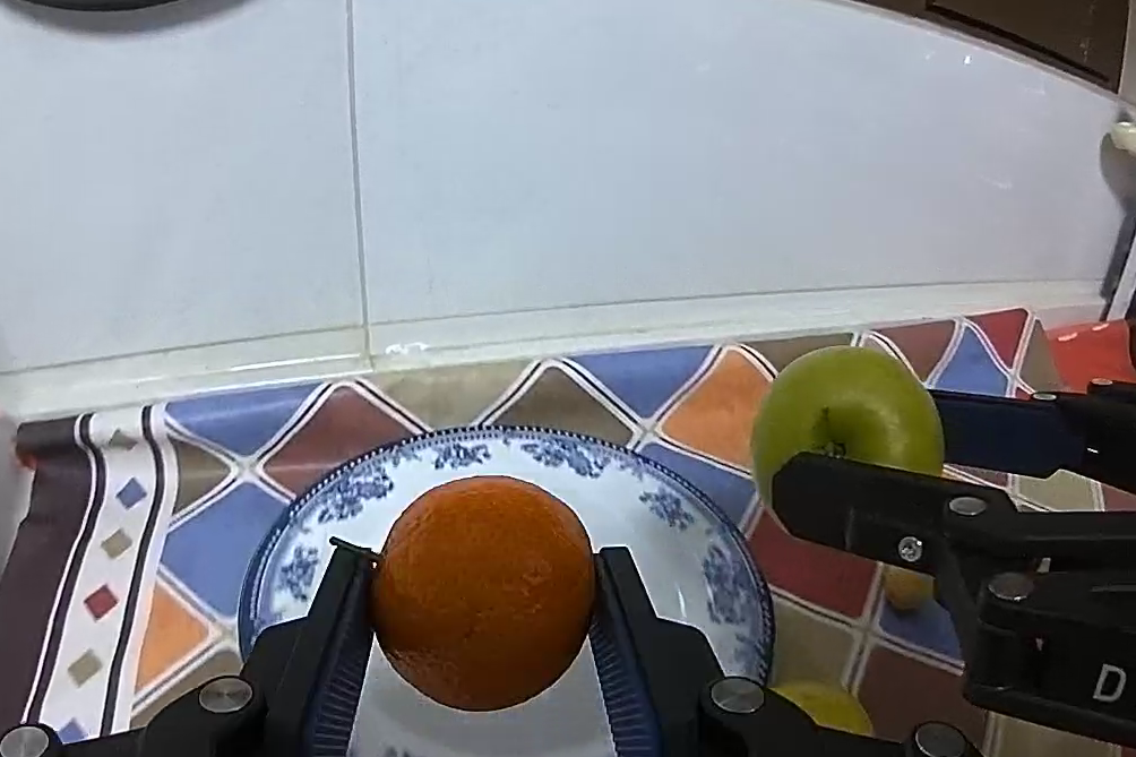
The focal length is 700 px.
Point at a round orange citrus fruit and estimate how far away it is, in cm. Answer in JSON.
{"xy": [483, 594], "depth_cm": 9.9}
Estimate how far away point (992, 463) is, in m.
0.138
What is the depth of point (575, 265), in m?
0.369
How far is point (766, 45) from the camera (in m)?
0.318
